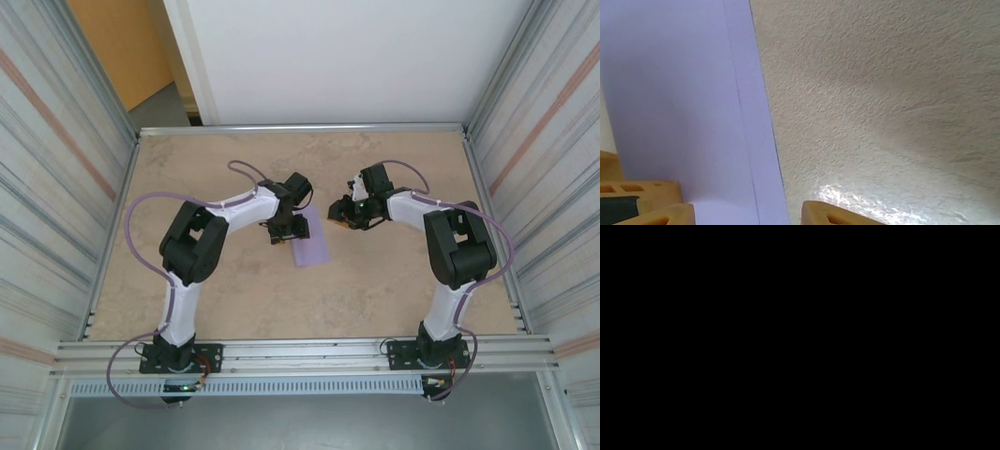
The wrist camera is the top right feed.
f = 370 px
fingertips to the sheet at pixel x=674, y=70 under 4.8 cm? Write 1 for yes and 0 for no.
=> 0
